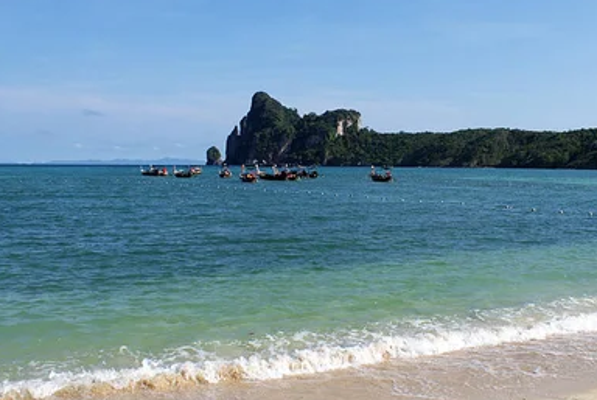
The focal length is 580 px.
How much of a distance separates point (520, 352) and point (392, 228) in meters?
20.1

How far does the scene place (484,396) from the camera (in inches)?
295

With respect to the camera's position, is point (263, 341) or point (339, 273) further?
point (339, 273)

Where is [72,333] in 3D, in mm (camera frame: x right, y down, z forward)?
(-4017, 2392, 10858)

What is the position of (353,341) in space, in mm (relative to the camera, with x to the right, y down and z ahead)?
(950, 2409, 9924)

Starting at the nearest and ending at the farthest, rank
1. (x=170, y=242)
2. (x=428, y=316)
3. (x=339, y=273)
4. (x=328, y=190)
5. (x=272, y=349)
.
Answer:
(x=272, y=349), (x=428, y=316), (x=339, y=273), (x=170, y=242), (x=328, y=190)

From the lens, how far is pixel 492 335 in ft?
34.0

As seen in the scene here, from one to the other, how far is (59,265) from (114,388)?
11.3 meters

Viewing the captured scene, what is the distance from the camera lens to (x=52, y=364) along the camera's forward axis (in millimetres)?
9144

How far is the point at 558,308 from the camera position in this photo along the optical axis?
12190 millimetres

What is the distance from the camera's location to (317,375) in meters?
8.60

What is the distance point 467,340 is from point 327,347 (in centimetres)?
254

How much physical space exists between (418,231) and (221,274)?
13877 mm

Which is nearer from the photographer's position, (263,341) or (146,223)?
(263,341)

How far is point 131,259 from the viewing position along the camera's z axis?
19664mm

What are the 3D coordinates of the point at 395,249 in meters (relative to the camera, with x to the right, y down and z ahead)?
(3.64, 1.86, 21.57)

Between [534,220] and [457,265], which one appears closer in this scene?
[457,265]

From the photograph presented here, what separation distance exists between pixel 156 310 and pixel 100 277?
179 inches

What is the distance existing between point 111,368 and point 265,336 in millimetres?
2574

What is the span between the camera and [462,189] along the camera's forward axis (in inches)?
2920

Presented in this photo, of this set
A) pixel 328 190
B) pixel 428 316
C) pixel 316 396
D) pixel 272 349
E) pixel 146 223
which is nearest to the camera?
pixel 316 396

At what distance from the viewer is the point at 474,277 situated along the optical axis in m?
15.7

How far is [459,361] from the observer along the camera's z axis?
356 inches
